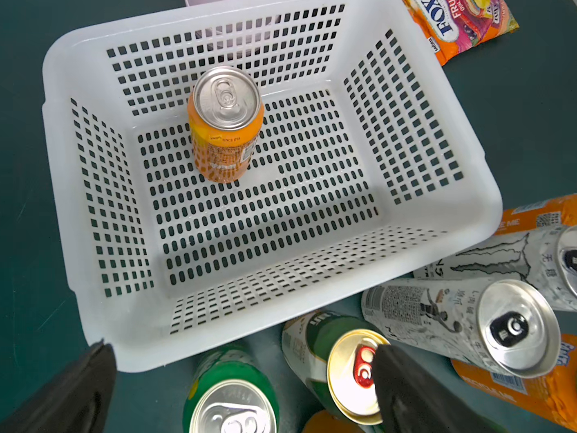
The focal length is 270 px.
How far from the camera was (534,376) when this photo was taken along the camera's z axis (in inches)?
7.59

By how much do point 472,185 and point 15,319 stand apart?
449 millimetres

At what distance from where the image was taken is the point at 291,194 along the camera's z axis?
13.08 inches

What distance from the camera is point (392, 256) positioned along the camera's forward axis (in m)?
0.239

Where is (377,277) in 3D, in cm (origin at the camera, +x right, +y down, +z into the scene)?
(6.6, 4.3, 22.6)

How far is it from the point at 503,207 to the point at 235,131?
0.370m

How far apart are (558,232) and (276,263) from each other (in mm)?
219

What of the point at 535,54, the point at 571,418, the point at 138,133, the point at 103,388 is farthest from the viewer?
the point at 535,54

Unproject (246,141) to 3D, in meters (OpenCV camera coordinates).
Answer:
(-0.036, -0.058, 0.221)

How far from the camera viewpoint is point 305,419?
0.953 feet

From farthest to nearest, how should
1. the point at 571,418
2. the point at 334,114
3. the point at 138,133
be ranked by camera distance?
the point at 334,114 → the point at 138,133 → the point at 571,418

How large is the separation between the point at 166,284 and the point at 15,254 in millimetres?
161

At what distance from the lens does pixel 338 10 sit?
0.972ft

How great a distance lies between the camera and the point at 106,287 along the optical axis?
0.609 feet

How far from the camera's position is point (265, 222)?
0.316 meters

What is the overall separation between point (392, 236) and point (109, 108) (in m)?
0.314

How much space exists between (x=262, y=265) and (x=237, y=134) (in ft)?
0.473

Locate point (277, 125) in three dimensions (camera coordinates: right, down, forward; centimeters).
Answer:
(-1.6, -10.8, 34.5)

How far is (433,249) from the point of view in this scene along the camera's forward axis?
0.243 meters

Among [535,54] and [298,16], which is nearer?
[298,16]

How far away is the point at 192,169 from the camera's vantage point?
1.022ft

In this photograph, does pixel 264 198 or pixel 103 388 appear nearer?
pixel 103 388

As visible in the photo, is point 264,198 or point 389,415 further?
point 264,198
